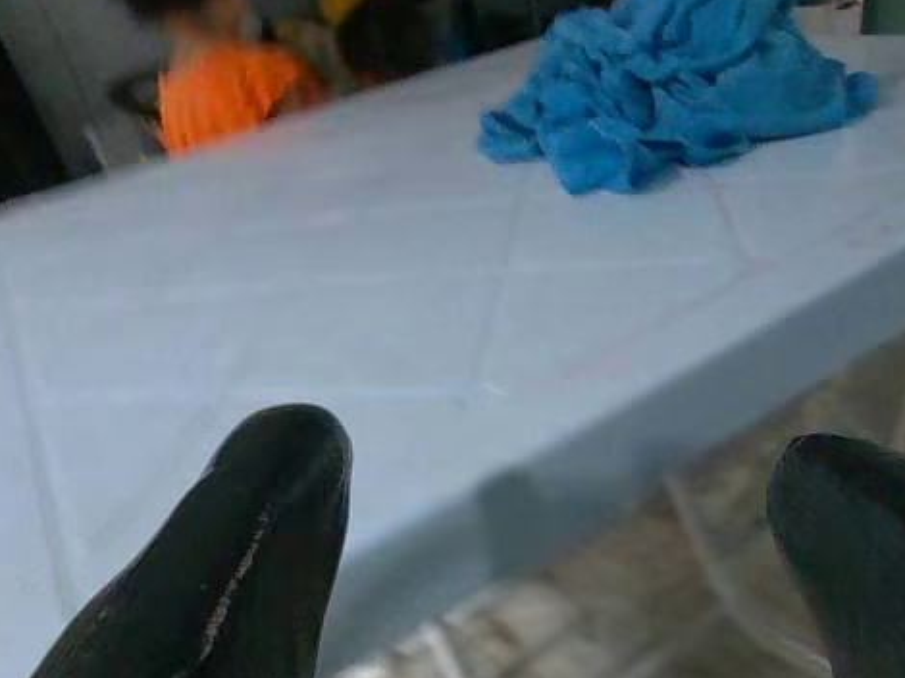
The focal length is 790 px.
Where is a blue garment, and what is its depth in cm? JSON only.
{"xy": [684, 66], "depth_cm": 48.2}
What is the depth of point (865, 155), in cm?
41.7
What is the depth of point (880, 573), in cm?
7.9
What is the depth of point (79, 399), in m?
0.35
